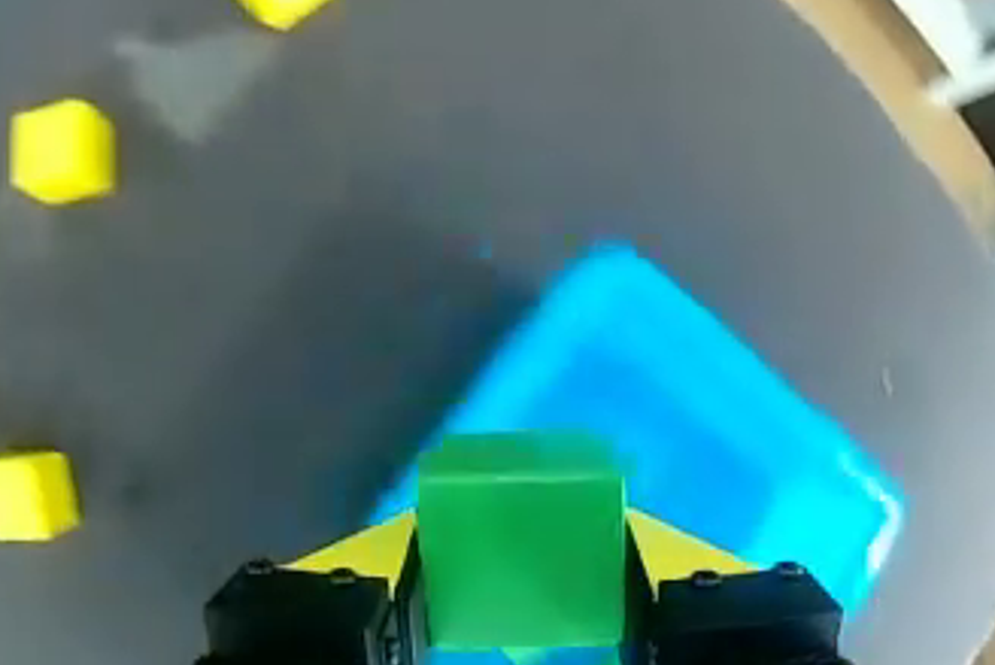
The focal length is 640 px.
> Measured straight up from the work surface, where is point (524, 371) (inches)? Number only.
2.7
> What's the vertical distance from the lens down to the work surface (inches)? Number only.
9.8
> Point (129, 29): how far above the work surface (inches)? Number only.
0.0
